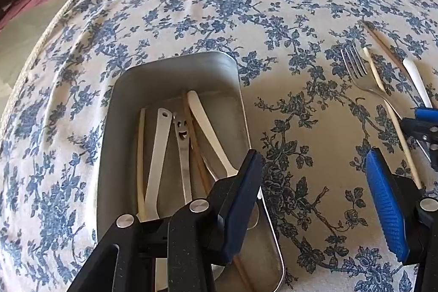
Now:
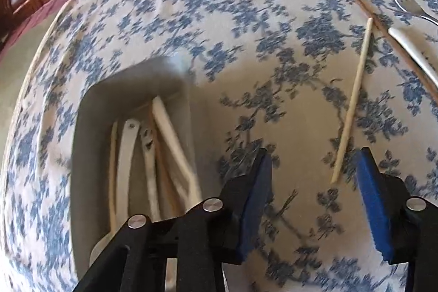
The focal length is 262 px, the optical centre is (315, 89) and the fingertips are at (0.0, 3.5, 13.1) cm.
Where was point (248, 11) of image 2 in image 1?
[280, 27]
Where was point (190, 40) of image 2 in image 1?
[223, 44]
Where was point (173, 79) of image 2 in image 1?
[216, 77]
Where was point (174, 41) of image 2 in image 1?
[206, 43]
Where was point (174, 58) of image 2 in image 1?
[221, 57]
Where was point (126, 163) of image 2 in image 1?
[160, 151]
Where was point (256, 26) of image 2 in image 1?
[288, 42]
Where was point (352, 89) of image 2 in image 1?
[374, 107]
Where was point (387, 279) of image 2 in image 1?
[403, 267]
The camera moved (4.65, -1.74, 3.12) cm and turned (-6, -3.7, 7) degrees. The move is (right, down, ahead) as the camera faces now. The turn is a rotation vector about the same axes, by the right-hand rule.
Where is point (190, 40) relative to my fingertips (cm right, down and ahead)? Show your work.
In image 1: (223, 44)
Lens distortion: too large to triangulate
Depth ≈ 28.7 cm
Right of the camera ≈ -15.1 cm
Down from the camera ≈ -6.0 cm
From the fingertips = (right, down, depth) − fingertips = (-15.1, -6.0, 28.7) − (0.0, 3.5, 13.1) = (-15.1, -9.5, 15.6) cm
Between the fingers? no
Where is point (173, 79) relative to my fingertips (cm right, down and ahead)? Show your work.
In image 1: (216, 77)
Lens distortion: too large to triangulate
Depth ≈ 21.8 cm
Right of the camera ≈ -13.2 cm
Down from the camera ≈ -1.0 cm
From the fingertips = (right, down, depth) − fingertips = (-13.2, -1.0, 21.8) − (0.0, 3.5, 13.1) = (-13.2, -4.5, 8.7) cm
Between the fingers? no
